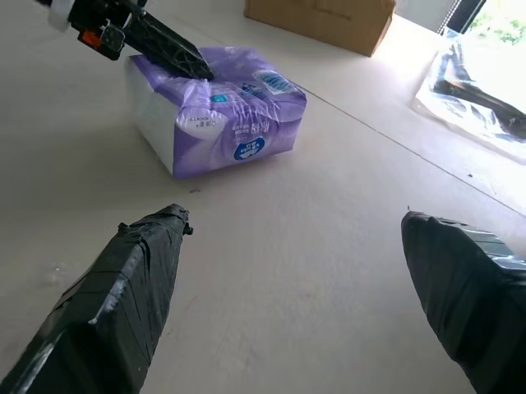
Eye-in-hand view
Could a parallel gripper set to 10 inches close around the purple-and-white tissue pack? Return a boolean.
true
What depth does the camera see the purple-and-white tissue pack at (inches)?
8.7 inches
